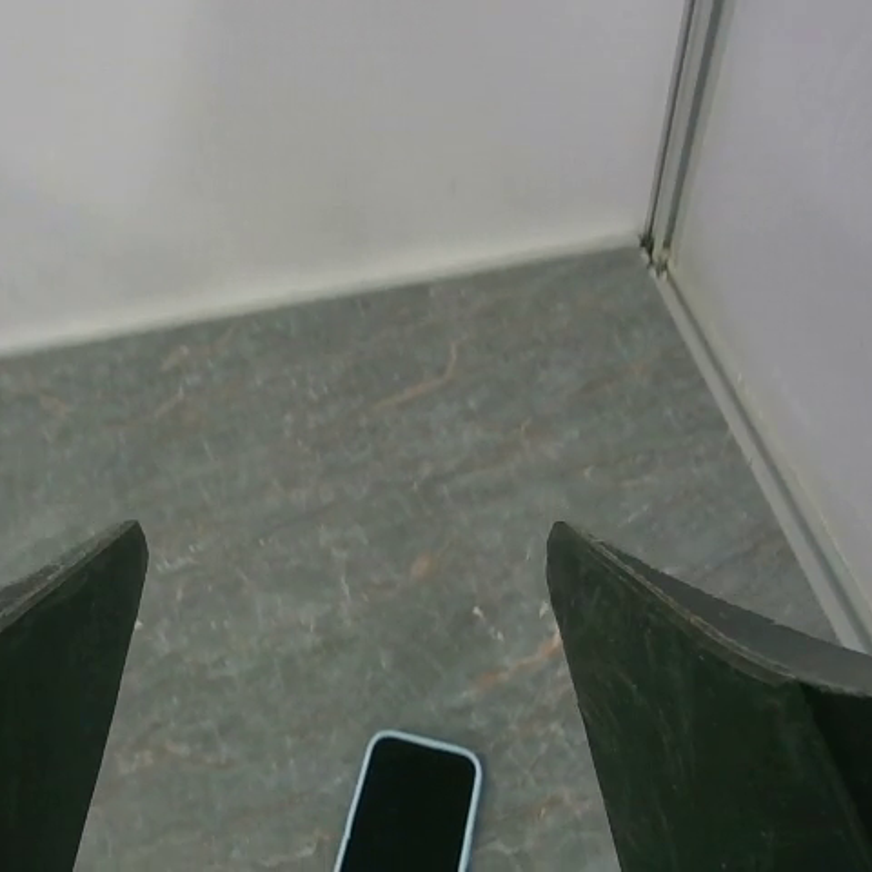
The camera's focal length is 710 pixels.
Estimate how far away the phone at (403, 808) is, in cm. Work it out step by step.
Physical size ~ 7.5 cm
Edges: (354, 798), (473, 822)
Size in pixels = sqrt((473 - 354)**2 + (822 - 798)**2) = 121 px
Distance = focal length * physical size / size in pixels = 710 * 7.5 / 121 = 44.0 cm
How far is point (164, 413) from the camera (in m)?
0.701
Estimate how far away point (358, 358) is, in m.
0.702
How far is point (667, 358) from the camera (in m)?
0.637
